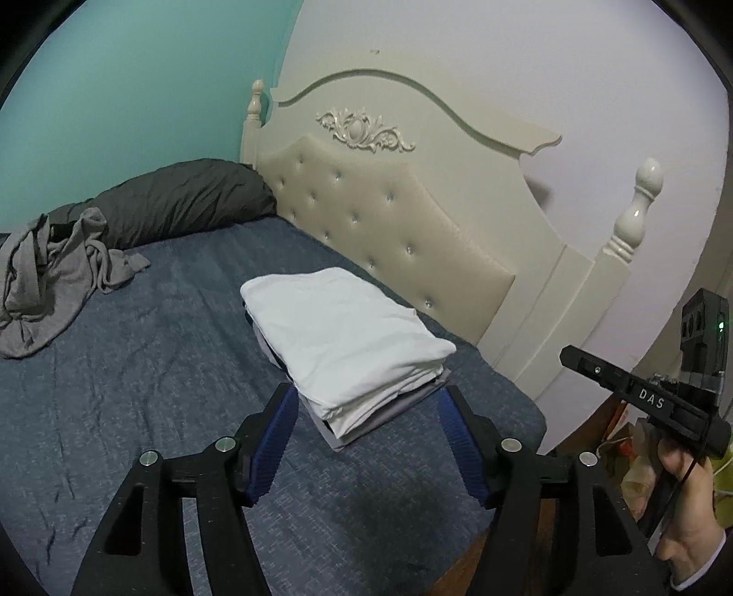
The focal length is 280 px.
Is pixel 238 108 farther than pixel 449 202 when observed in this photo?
Yes

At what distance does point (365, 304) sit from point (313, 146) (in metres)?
0.595

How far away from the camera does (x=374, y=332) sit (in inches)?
17.96

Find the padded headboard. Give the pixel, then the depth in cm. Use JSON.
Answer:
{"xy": [390, 234], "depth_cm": 68.8}

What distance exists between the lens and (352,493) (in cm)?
34.4

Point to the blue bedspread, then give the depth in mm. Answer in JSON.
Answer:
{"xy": [138, 390], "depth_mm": 376}

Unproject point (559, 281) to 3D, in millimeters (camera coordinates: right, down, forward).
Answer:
(375, -56, 456)

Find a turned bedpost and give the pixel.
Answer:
(637,211)

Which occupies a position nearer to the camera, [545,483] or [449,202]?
[545,483]

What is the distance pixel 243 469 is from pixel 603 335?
0.700 meters

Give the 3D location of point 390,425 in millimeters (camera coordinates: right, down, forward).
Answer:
(39, 194, 445)

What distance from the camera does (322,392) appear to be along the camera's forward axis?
1.132ft

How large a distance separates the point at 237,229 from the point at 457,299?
765 millimetres

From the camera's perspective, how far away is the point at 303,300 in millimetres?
516

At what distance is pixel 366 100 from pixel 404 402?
73.3 centimetres

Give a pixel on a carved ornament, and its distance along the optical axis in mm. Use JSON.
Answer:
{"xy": [362, 131], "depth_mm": 642}

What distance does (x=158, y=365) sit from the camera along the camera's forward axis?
1.424ft

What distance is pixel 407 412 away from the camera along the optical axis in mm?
470

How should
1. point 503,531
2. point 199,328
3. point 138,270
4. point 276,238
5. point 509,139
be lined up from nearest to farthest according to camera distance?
point 503,531, point 509,139, point 199,328, point 138,270, point 276,238

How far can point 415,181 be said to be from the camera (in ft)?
1.949

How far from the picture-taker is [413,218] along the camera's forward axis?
24.75 inches

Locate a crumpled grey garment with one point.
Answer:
(51, 280)

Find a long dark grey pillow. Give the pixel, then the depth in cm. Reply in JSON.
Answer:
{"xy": [183, 202], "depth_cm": 73.3}
